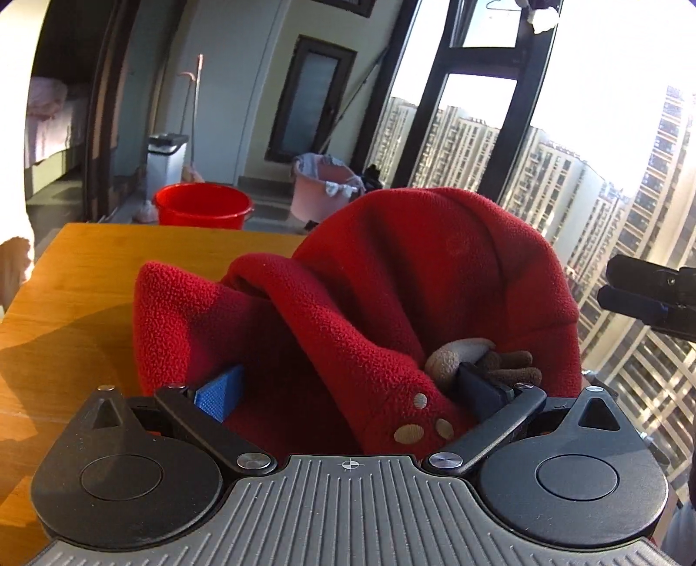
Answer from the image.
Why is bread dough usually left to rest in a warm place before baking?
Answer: The warmth helps the yeast make gas so the dough rises.
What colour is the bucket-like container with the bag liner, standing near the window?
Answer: Pink
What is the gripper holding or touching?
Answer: A red fleecy cloth item
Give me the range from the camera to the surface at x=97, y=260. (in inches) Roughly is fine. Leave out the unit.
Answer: 10
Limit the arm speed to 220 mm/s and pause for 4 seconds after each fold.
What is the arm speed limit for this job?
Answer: 220 mm/s
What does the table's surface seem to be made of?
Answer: It seems to be made of wood.
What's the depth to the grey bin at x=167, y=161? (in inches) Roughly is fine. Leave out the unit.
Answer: 56
